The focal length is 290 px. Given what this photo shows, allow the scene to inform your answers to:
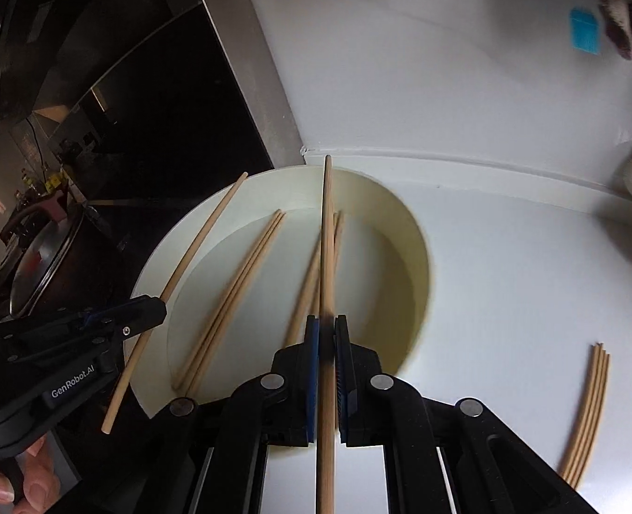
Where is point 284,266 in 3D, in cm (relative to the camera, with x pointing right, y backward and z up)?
(-3.2, -29.5, -1.0)

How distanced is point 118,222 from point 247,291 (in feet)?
1.609

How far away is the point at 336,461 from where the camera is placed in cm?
18.7

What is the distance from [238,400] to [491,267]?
10.86 inches

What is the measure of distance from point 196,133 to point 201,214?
0.121m

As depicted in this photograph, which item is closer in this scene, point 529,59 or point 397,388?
point 397,388

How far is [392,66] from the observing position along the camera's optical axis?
25.7cm

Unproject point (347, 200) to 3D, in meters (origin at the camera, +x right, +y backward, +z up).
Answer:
(0.033, -0.301, 0.061)

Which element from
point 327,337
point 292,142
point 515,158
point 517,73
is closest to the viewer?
point 327,337

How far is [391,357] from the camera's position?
0.209 meters

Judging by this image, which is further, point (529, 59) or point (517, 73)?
point (517, 73)

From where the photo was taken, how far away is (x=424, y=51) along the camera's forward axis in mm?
227

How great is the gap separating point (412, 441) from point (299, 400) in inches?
1.33

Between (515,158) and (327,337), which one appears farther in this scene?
(515,158)

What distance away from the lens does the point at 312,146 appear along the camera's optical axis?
39.6cm

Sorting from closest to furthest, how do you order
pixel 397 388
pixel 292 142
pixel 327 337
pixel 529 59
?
pixel 397 388
pixel 327 337
pixel 529 59
pixel 292 142

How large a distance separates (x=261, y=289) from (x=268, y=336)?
0.175 feet

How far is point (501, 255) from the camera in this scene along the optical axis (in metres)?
0.260

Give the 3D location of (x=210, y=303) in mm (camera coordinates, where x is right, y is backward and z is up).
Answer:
(-114, -292, -49)

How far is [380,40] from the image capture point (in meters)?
0.235

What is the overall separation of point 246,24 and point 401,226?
28.4 cm

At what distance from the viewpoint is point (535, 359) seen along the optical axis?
0.612 feet

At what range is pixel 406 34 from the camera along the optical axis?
219mm
